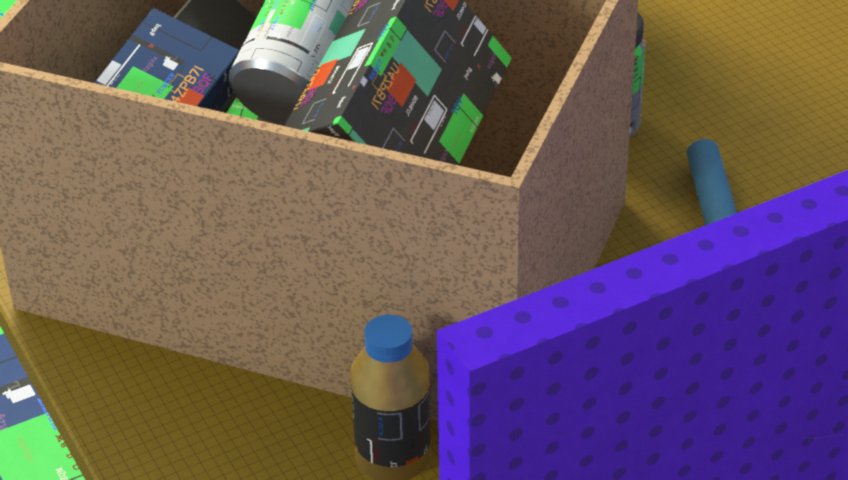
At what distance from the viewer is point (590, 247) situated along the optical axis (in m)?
1.431

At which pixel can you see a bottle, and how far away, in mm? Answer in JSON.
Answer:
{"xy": [391, 402], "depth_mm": 1260}

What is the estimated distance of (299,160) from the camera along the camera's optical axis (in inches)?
48.88

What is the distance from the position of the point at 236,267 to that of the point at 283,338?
0.208 feet

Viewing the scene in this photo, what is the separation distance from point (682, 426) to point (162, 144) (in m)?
0.674

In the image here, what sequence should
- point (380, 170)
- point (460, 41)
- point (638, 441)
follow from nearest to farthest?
point (638, 441) → point (380, 170) → point (460, 41)

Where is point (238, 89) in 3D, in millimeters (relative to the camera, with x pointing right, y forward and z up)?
(-124, 1340, 101)

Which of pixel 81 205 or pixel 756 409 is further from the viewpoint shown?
pixel 81 205

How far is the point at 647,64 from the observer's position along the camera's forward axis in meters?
1.646

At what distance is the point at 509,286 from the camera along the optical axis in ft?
4.086

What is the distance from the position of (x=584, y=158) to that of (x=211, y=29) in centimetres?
29.4

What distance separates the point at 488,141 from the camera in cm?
151.7

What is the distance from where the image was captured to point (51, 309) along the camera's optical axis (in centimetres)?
142.6

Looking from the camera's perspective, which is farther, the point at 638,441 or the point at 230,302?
the point at 230,302

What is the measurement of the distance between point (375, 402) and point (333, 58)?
9.02 inches

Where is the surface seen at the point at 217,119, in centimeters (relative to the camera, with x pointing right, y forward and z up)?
(-12.8, 124.5, 7.5)

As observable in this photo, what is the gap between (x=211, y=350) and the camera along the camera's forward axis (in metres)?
1.390

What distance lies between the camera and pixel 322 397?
136.9 centimetres
